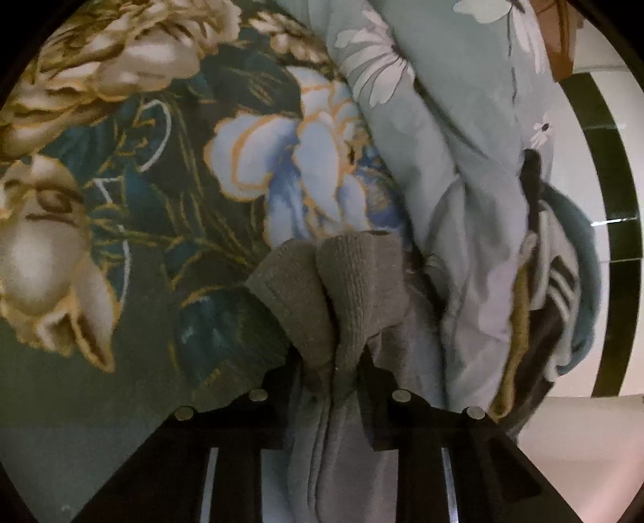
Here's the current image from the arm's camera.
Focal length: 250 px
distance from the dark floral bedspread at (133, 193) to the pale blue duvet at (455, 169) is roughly 23.6 centimetres
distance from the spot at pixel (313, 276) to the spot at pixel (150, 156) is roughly 11.3 centimetres
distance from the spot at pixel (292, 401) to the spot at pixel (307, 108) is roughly 19.7 centimetres
